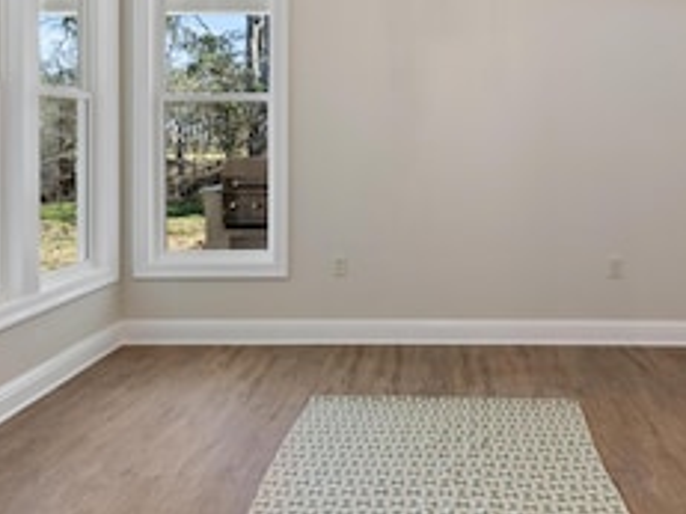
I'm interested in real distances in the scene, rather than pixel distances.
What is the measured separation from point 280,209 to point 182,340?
3.09ft

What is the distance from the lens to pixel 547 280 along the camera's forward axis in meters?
4.43

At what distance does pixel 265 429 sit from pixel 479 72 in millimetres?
2260

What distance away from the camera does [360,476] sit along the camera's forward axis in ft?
9.14

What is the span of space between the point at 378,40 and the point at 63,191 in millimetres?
1882

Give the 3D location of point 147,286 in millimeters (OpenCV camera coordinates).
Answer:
(-1102, 137, 4712)

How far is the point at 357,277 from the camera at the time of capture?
14.9 ft

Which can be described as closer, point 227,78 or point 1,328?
point 1,328

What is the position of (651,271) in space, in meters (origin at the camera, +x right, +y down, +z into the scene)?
(1.77, 0.07, 4.35)

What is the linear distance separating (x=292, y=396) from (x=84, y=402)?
3.02 ft

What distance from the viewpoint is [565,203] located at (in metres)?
4.35

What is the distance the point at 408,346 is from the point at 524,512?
2.07 metres

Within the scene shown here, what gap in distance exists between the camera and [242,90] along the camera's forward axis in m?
4.65

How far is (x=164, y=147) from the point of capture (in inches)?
187

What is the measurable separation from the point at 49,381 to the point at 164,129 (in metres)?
1.59

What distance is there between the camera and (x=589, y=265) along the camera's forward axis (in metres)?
4.39

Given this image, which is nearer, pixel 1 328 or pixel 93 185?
pixel 1 328

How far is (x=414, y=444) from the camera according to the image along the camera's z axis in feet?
10.1

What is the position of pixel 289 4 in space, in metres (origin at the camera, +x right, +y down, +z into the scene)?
(-0.29, -1.45, 4.36)

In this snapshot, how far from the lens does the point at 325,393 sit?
3.74 metres

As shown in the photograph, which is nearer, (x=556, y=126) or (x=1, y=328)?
(x=1, y=328)
